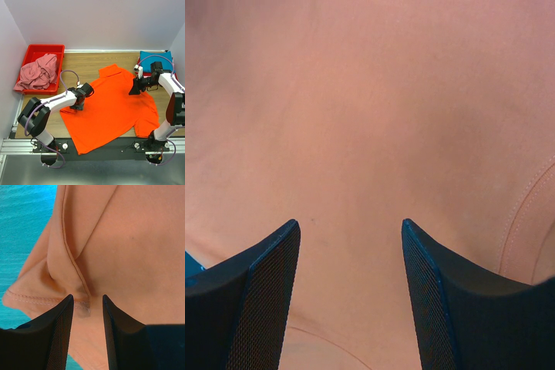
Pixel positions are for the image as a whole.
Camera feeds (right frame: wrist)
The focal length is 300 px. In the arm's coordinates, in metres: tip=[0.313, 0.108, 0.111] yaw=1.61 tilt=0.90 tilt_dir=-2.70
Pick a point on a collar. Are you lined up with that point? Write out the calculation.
Collar: pixel (543, 192)
Going straight down, the gripper lands at: (409, 204)
Gap right in the picture ~ 0.092 m
Gap up in the picture ~ 0.011 m
Picture right, in the arm's axes = (cos(yaw), sin(yaw)) = (cos(1.61), sin(1.61)) = (-0.039, 0.999)
Picture up, in the arm's axes = (-sin(yaw), cos(yaw)) = (-0.999, -0.039)
Move = gap right * picture right + gap up * picture up = 0.092 * (-0.039, 0.999) + 0.011 * (-0.999, -0.039) = (-0.015, 0.091) m
Goal = tip + move = (0.313, 0.108) + (-0.015, 0.091) = (0.298, 0.199) m
Distance to move = sqrt((-0.015)**2 + 0.091**2) = 0.092 m
Lined up (within 0.02 m)? 0.092 >= 0.02, so no
